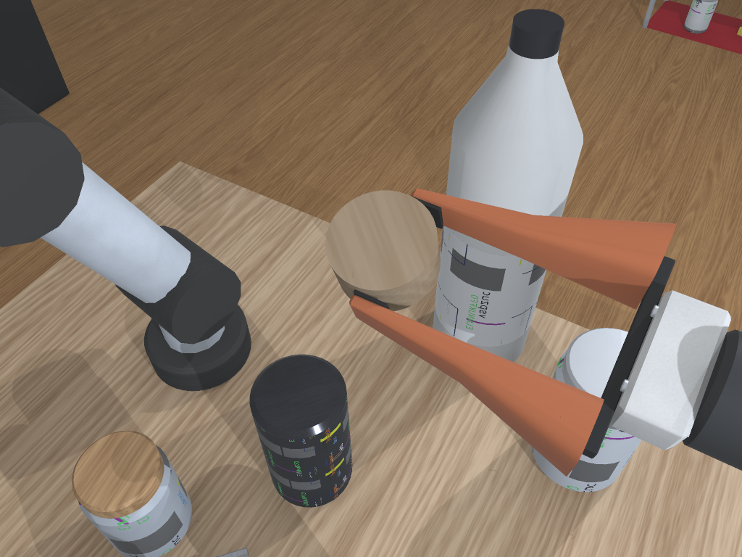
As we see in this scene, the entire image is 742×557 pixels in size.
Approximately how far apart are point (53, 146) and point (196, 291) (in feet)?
0.605

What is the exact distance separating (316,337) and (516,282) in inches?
8.26

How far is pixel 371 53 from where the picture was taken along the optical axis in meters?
2.093

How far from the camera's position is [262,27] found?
2210 millimetres

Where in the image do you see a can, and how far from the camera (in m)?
(303, 428), 0.417 m

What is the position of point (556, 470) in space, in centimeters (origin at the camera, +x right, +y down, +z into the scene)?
(14.4, 14.9, 50.0)

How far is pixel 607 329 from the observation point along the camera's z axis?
1.506 feet

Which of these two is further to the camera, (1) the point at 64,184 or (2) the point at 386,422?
(2) the point at 386,422

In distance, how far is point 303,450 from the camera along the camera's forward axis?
1.411 feet

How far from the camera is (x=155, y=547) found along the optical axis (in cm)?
46.5

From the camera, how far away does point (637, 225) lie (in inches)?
10.37

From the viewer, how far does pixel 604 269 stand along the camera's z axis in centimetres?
27.1

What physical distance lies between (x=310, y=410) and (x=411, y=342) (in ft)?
0.573

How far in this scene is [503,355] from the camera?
0.572 m

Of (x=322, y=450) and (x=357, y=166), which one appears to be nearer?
(x=322, y=450)

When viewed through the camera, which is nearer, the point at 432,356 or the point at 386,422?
the point at 432,356

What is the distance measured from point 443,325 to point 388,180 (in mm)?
1147

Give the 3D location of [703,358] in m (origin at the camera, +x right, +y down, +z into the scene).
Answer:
(0.126, 0.030, 0.244)

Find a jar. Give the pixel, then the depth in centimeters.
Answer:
(132, 494), 41.8 centimeters
